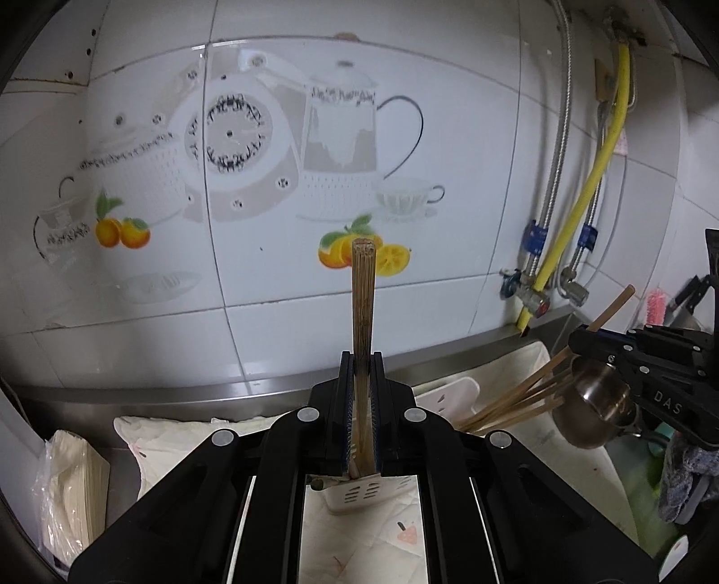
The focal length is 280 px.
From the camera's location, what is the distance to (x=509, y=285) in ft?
1.22

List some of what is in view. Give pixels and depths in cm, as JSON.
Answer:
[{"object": "white holder", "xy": [449, 395], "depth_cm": 30.0}]

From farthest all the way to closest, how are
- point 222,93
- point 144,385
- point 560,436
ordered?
point 560,436 → point 144,385 → point 222,93

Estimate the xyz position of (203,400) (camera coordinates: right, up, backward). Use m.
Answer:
(-0.189, -0.131, -0.273)

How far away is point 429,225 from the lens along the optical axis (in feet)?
0.94

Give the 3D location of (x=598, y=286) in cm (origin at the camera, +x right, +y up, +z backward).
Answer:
(50.4, 0.7, -43.1)

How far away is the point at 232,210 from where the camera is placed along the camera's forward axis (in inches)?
8.36

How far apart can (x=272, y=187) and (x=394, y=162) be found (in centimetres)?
11.3

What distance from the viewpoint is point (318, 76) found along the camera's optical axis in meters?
0.18

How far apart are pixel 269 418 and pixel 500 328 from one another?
1.270 feet

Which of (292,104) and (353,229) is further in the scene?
(353,229)

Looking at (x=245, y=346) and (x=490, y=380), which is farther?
(x=490, y=380)

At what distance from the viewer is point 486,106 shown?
9.07 inches

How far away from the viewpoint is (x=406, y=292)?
0.32 meters

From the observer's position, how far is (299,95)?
0.593 ft

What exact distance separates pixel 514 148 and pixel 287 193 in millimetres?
268

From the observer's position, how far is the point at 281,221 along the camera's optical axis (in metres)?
0.23

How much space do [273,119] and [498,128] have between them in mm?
240
